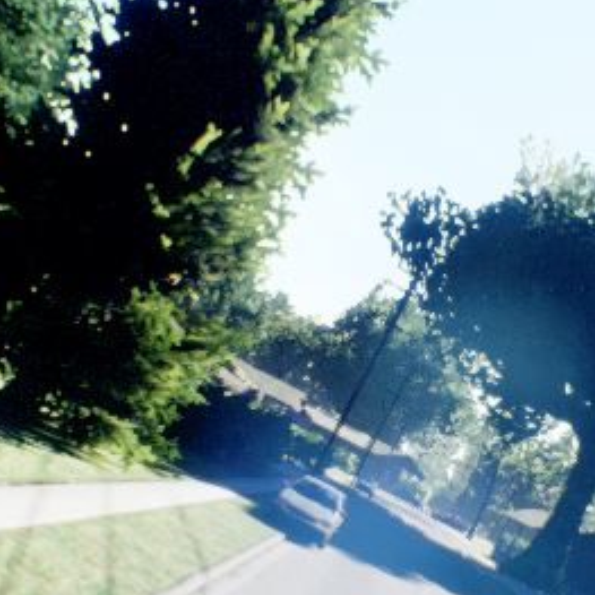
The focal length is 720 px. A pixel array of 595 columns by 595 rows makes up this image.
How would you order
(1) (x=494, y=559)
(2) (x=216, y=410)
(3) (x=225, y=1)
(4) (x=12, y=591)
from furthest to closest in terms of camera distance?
(1) (x=494, y=559)
(2) (x=216, y=410)
(3) (x=225, y=1)
(4) (x=12, y=591)

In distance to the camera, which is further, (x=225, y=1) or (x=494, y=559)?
(x=494, y=559)

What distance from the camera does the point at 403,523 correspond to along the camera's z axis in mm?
50589

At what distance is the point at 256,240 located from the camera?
1913 centimetres

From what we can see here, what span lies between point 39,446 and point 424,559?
21.0m

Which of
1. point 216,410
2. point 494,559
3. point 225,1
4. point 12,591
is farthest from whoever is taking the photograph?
point 494,559

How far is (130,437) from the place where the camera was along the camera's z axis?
1765 centimetres

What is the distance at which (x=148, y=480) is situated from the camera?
17501 millimetres

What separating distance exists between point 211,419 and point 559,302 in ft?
89.4

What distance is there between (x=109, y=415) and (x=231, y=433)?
14.2 meters

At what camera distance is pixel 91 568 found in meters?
9.18

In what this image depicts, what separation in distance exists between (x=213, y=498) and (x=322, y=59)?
38.5 feet

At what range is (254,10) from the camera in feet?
58.3

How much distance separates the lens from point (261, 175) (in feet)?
63.1

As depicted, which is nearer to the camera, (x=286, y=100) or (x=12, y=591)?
(x=12, y=591)

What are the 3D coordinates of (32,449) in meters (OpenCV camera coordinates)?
(-5.22, 3.21, 15.51)

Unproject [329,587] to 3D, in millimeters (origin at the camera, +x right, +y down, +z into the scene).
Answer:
(710, 6449, 15357)

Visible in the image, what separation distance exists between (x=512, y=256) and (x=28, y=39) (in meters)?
32.0

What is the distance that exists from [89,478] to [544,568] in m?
46.8

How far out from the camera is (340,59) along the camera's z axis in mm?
20817

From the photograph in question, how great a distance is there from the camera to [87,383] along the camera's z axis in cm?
1627

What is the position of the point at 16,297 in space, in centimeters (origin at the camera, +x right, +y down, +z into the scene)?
(-620, 21, 1816)
